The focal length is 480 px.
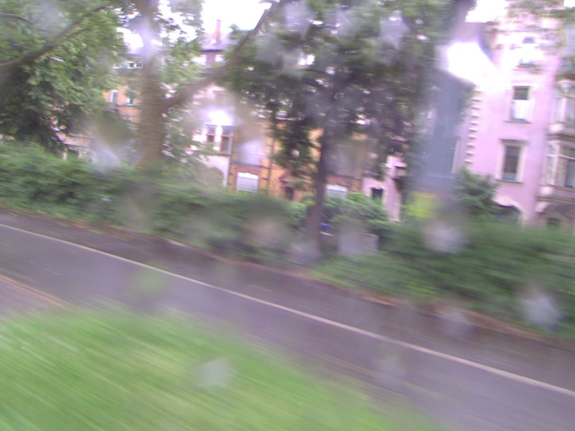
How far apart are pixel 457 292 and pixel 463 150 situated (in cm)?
199

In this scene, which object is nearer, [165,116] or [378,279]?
[378,279]

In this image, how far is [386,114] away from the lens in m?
21.5

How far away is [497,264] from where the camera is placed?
576cm

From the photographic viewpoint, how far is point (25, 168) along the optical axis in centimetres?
1152

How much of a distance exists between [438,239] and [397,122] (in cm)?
1608

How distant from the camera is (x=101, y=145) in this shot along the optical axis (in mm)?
50182

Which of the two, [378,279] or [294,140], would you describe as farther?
[294,140]

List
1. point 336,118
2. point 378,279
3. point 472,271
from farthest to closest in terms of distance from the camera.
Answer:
point 336,118 > point 378,279 > point 472,271

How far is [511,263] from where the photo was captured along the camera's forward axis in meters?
5.71

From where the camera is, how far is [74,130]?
33.9 metres

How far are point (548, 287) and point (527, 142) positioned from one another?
2607 cm

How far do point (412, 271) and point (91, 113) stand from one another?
3093 cm

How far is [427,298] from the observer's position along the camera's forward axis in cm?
599

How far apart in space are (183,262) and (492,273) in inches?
195

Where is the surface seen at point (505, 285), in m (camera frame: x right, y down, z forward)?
(2.67, 0.83, 5.71)

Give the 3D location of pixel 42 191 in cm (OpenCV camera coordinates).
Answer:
(-581, -55, 1170)

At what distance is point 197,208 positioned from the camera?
28.9 ft

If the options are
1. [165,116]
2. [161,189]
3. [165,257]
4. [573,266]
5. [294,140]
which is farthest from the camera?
[294,140]

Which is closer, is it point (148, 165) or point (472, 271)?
point (472, 271)

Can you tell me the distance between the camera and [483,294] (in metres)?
5.95

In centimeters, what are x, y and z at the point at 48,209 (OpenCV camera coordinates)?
(-551, -14, 1138)

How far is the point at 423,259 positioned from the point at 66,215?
320 inches
